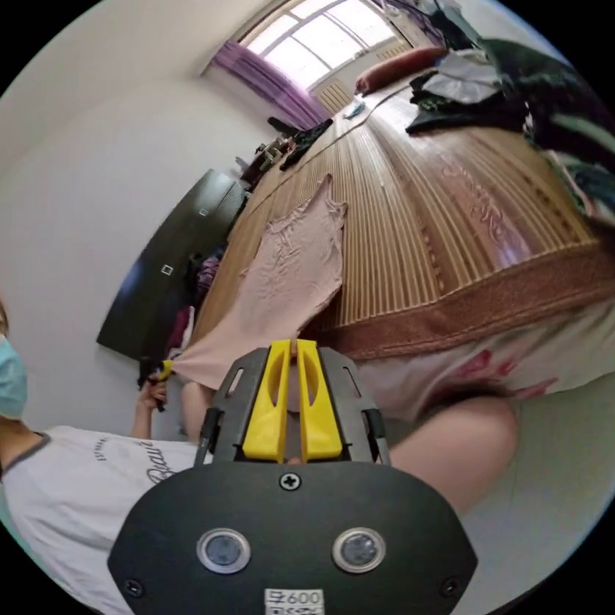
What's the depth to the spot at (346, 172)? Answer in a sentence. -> The depth is 27 inches.
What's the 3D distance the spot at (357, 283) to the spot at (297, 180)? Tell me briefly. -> About 36 inches apart.
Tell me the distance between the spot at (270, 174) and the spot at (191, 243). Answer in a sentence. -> My estimate is 43 inches.
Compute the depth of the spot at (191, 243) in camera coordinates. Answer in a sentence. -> It's roughly 72 inches from the lens.
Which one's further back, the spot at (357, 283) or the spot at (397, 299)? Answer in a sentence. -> I think the spot at (357, 283).
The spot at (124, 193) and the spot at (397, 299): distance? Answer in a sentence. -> The distance is about 104 inches.
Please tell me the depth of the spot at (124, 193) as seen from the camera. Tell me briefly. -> Around 57 inches.
